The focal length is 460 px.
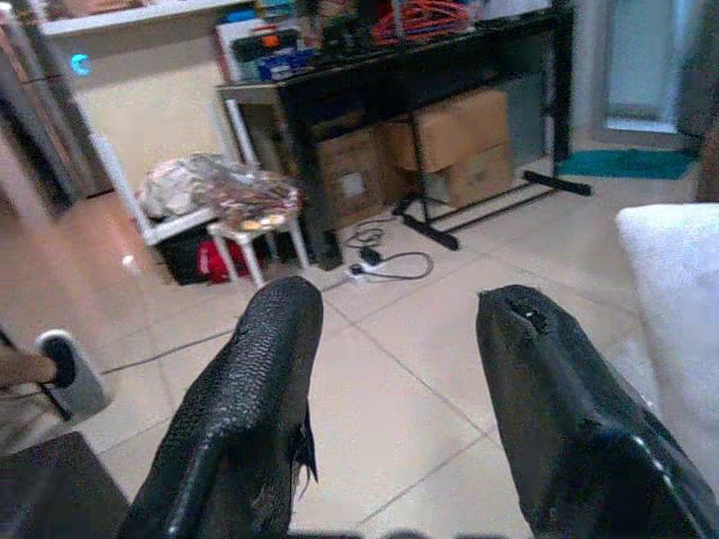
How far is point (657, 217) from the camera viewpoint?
0.376 m

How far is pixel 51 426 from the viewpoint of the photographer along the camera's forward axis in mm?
1278

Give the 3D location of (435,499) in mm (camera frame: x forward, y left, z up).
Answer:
(873, -131, -442)

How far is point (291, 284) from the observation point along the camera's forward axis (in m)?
0.096

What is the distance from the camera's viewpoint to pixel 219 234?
5.526 ft

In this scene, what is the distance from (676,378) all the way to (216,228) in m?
1.557

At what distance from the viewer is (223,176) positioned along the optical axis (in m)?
1.535

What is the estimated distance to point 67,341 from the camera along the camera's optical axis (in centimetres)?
120.2

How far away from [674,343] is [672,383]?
0.034 m

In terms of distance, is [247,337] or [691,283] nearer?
[247,337]

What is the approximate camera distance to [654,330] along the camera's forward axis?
0.371m

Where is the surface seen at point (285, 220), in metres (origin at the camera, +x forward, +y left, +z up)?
(1.587, 0.280, 0.166)

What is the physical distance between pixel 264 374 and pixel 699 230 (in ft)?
1.289

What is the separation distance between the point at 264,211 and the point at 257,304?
1.530m

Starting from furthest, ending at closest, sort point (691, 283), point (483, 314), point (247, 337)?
point (691, 283), point (483, 314), point (247, 337)

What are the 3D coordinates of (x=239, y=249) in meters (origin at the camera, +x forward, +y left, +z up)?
(1.783, 0.495, 0.073)

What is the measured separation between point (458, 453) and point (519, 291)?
0.951m

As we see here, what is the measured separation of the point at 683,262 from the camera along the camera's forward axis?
35.0 cm

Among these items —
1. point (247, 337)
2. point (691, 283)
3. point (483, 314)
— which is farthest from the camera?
point (691, 283)

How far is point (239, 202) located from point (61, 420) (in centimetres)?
82.9

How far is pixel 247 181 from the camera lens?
149.9 cm

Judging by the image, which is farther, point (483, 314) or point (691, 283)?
point (691, 283)
